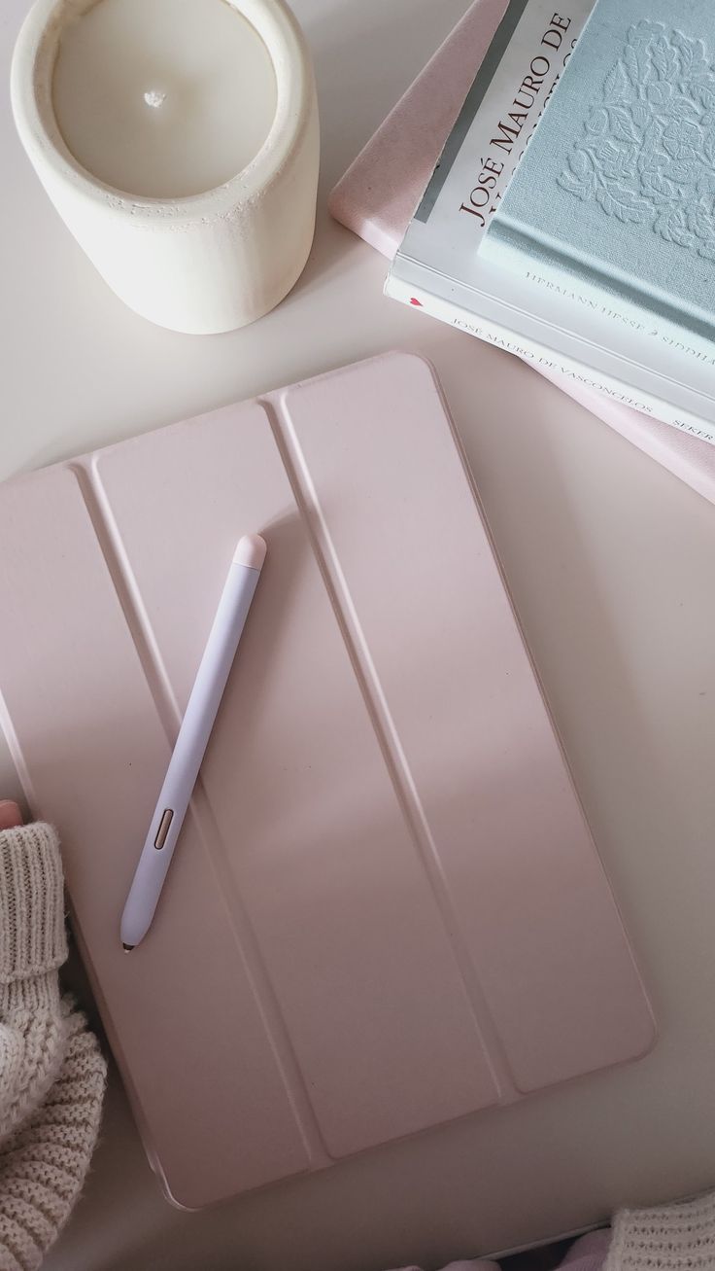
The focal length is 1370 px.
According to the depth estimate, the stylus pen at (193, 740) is 18 inches from the camera.
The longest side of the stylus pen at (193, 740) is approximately 6 inches.
